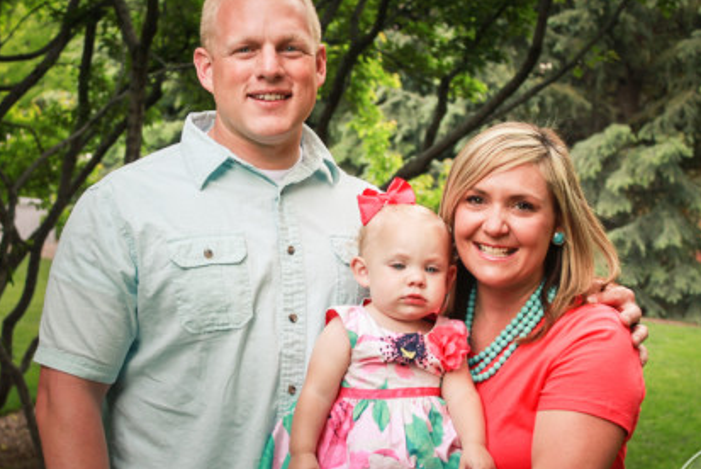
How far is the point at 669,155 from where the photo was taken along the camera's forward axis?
55.6 feet

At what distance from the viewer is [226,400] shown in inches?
86.5

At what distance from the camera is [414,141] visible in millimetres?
20529

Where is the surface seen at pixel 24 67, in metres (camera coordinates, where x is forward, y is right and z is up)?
(11.41, -4.07, 2.09)

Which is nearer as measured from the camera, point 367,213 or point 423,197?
point 367,213

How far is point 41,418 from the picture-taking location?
7.05 feet

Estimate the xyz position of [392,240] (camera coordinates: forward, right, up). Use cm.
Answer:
(226, 10, -1)

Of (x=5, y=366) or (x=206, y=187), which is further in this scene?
(x=5, y=366)

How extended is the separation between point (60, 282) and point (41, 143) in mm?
5719

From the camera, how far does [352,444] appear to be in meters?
2.16

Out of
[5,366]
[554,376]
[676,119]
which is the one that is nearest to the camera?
[554,376]

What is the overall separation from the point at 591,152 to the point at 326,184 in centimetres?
1568

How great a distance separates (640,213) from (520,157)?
56.5ft

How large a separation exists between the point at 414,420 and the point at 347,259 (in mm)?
483

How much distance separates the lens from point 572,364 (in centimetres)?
206

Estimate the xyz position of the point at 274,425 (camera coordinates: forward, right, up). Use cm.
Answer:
(228, -19, -48)

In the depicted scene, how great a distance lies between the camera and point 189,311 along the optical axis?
218 cm

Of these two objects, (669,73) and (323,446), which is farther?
(669,73)

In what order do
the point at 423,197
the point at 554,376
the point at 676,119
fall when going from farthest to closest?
1. the point at 676,119
2. the point at 423,197
3. the point at 554,376

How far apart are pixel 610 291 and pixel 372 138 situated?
1366 centimetres

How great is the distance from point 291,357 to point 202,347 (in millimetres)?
228

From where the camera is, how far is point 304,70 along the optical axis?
232cm

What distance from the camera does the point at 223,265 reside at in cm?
222
